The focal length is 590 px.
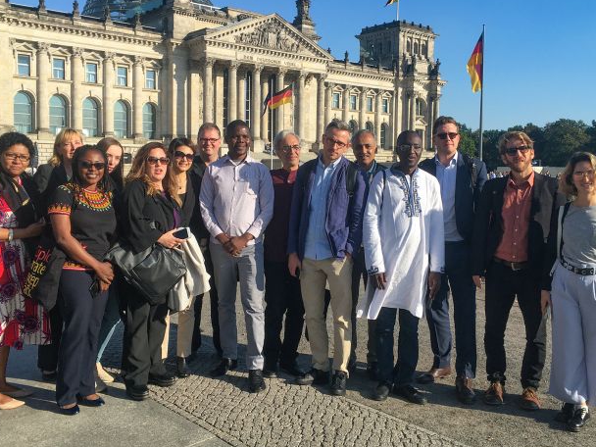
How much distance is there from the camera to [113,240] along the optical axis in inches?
208

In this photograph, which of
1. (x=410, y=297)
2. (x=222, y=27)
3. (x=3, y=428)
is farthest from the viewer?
(x=222, y=27)

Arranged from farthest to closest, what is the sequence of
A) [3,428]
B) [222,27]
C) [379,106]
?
[379,106] > [222,27] > [3,428]

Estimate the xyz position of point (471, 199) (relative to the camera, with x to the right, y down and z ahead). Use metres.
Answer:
(1.75, -0.24, 5.92)

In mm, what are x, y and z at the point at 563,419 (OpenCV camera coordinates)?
(2209, 1627, 4965)

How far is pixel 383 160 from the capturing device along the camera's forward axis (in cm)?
7390

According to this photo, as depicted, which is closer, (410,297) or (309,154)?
(410,297)

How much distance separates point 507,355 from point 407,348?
6.18ft

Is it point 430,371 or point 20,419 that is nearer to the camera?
point 20,419

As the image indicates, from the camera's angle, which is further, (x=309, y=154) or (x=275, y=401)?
(x=309, y=154)

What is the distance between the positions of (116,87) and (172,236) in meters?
52.7

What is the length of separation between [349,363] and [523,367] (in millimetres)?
1688

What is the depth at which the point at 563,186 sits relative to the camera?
5225 millimetres

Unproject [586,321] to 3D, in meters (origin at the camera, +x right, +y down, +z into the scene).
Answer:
(2.46, 0.83, 5.06)

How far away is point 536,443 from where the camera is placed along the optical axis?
14.9 feet

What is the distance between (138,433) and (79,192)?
2.01 metres

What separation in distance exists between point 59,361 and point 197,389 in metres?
1.28

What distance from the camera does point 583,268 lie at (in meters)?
5.00

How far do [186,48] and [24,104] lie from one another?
16227mm

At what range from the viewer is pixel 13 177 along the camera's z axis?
5.11 metres

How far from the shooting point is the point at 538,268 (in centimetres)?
549

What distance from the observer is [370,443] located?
4415 millimetres

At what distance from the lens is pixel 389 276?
5.49 meters
